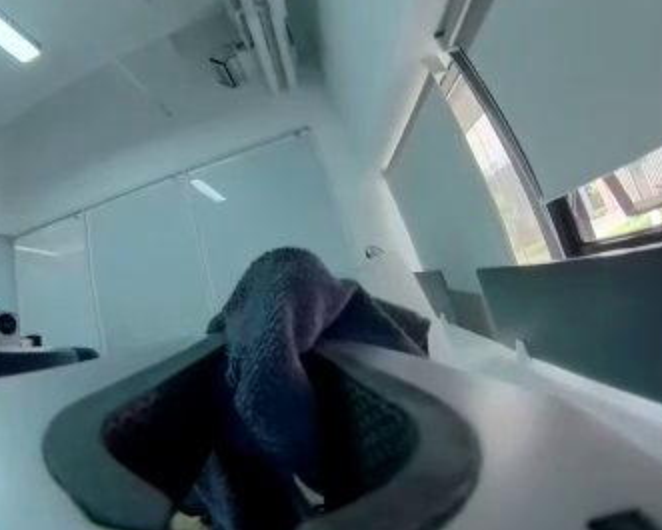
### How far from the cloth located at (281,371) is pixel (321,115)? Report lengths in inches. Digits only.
105.4

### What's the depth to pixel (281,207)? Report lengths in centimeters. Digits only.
238.7

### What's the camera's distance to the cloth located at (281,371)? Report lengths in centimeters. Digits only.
7.7

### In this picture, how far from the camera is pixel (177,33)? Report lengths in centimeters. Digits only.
214.8

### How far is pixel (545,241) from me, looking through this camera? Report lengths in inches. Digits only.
37.1

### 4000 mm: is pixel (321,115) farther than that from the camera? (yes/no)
No

